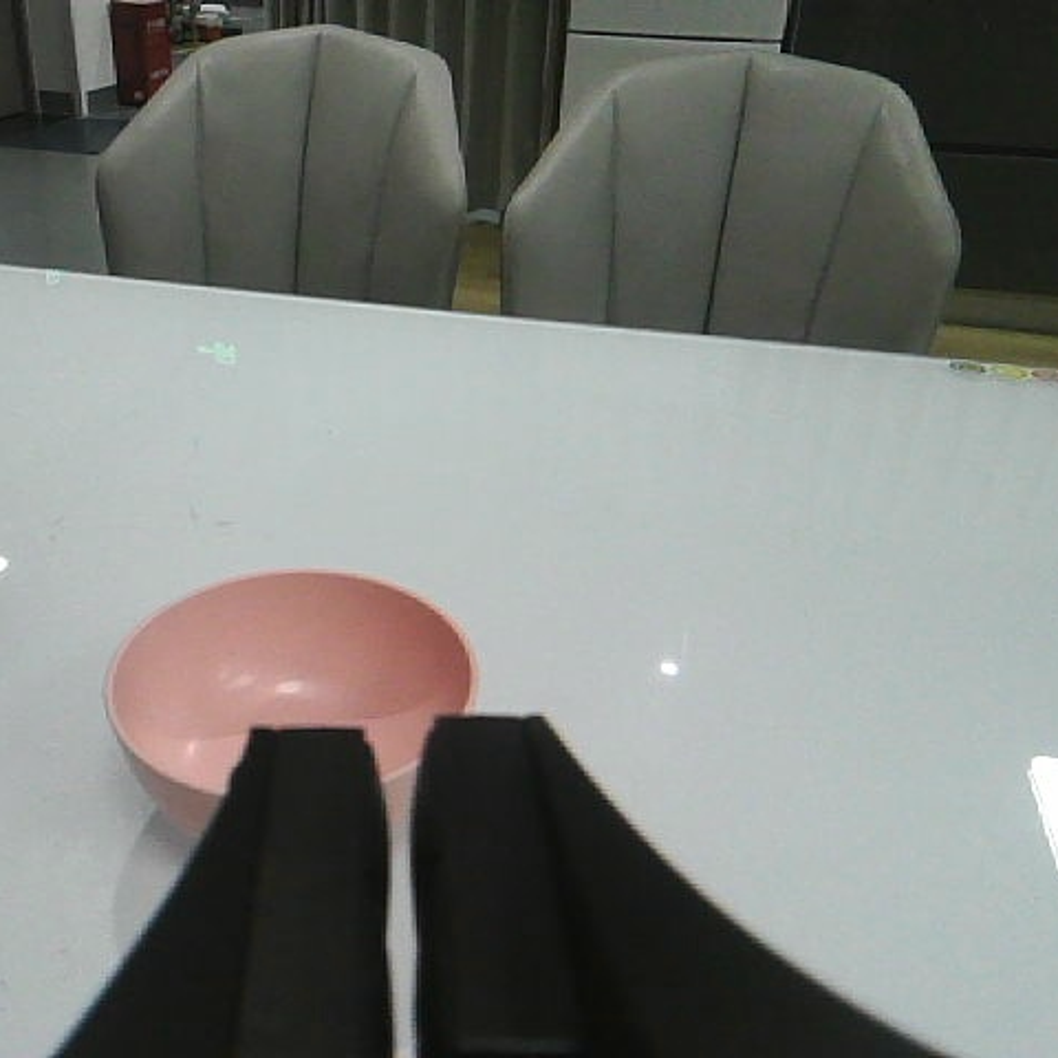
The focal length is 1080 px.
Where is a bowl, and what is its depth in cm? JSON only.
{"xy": [300, 649], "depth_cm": 45.3}
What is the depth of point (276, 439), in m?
0.700
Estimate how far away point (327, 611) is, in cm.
45.8
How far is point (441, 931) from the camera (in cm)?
8.4
